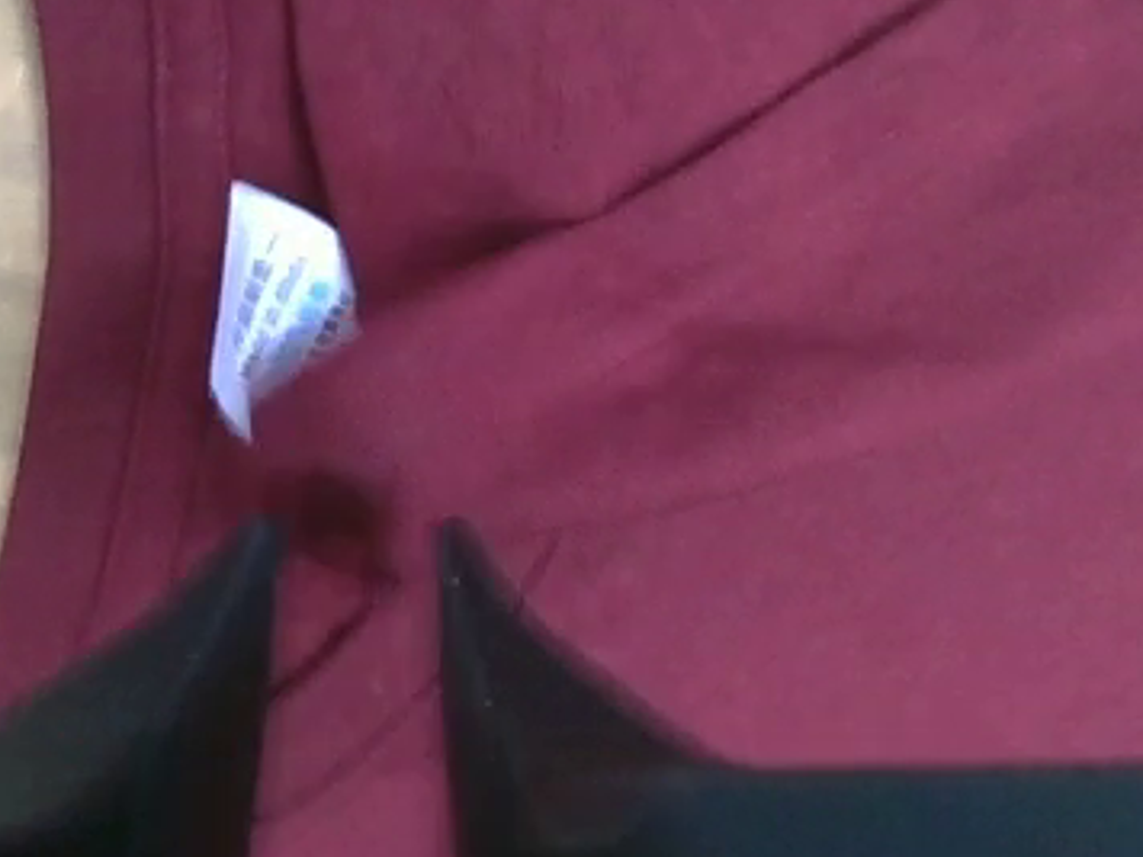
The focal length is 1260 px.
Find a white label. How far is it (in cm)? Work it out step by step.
Pixel: (274, 303)
Edge pixels: (219, 308), (353, 323)
Apparent size = sqrt((353 - 219)^2 + (323 - 308)^2) = 135 px
Physical size ≈ 2.0 cm
Distance = focal length * physical size / apparent size = 1260 * 2.0 / 135 = 18.7 cm
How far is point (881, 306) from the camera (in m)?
0.216
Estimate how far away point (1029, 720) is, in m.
0.262
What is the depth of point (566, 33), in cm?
18.7
